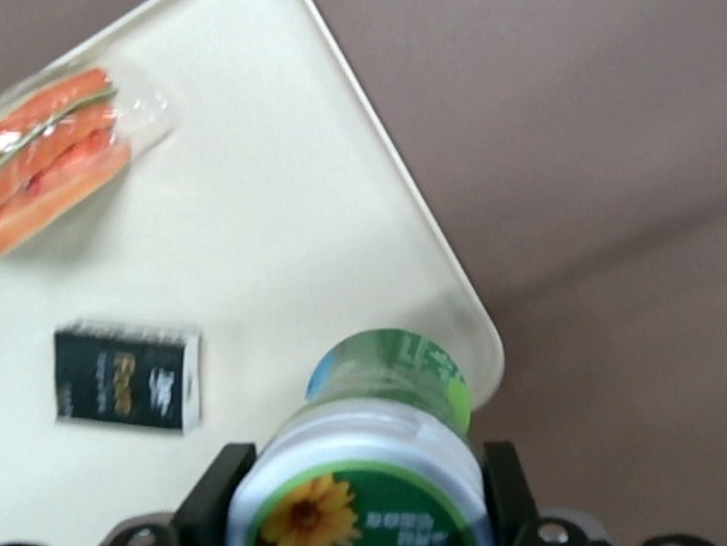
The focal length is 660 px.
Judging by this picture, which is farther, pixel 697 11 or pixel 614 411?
pixel 614 411

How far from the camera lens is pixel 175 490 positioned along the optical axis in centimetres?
40.4

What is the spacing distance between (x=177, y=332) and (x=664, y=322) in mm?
265

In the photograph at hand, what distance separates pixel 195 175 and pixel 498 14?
0.18 metres

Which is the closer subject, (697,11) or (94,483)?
(697,11)

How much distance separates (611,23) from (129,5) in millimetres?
242

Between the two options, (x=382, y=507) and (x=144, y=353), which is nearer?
(x=382, y=507)

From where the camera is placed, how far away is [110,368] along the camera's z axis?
0.36 metres

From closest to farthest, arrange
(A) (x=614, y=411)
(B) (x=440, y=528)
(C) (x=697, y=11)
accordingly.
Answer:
(B) (x=440, y=528), (C) (x=697, y=11), (A) (x=614, y=411)

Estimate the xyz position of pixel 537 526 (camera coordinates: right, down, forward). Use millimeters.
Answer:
(29, 41, 107)

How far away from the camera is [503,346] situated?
359mm

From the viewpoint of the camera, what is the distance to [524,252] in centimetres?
34.4

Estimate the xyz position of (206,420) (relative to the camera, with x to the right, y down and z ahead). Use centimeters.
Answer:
(-8.9, 8.4, 38.9)

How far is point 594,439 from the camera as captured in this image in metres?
0.37

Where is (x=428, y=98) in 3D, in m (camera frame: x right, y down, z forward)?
(0.033, -0.089, 0.329)

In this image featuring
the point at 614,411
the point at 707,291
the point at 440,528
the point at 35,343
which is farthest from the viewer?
the point at 35,343

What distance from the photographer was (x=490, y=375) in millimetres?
357

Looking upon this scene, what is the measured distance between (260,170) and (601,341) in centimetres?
20.4

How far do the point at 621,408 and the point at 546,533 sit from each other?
28.2 cm

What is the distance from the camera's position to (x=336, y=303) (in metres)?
0.36

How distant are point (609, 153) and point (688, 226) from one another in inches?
2.25

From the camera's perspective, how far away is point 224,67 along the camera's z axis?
1.106 feet

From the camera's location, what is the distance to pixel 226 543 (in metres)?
0.13
